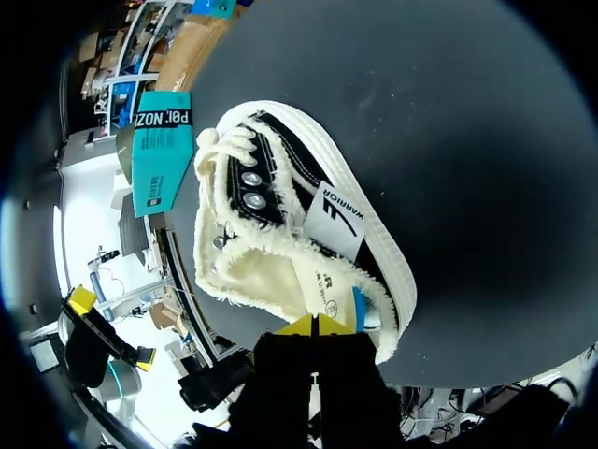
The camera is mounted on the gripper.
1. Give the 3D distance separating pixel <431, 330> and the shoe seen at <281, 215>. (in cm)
15.1
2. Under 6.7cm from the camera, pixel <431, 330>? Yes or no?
no
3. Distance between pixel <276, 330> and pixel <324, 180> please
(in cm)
24.8
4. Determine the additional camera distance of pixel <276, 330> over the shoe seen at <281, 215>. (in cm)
18.4
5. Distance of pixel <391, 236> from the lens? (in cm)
14.1
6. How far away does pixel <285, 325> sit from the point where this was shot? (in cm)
25.9
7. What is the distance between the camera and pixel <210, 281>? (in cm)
12.2
